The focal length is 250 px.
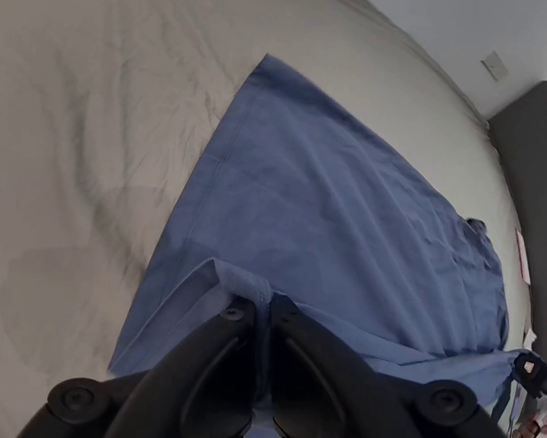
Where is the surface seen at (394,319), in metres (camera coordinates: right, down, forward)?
(0.117, 0.100, 0.218)

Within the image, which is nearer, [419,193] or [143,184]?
[143,184]

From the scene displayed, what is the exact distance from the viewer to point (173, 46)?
0.708 ft

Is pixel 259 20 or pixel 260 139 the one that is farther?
pixel 259 20

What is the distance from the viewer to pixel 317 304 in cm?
19.1

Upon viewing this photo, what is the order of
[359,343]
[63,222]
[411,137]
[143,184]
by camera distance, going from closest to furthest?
[63,222], [143,184], [359,343], [411,137]

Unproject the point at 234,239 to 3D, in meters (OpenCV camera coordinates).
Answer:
(-0.028, 0.015, 0.180)

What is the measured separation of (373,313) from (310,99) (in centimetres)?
24.0

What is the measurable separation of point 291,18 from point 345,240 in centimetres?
40.0

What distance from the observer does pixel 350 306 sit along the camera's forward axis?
205 mm

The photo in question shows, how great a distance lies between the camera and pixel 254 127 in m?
0.225

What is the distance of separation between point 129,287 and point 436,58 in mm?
1389

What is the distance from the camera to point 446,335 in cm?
24.7

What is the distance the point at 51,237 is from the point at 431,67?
1.160 m

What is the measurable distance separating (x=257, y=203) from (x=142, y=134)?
10.8cm

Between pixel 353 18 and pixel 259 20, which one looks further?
pixel 353 18

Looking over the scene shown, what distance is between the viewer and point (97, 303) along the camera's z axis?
0.421 feet

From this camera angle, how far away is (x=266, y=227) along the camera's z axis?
19.5cm

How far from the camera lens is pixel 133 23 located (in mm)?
199

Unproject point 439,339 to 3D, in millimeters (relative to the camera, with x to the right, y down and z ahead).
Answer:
(197, 149, 241)

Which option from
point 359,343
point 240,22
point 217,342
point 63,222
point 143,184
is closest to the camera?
point 217,342

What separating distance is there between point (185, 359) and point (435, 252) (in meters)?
0.328

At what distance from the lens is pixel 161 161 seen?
6.95 inches
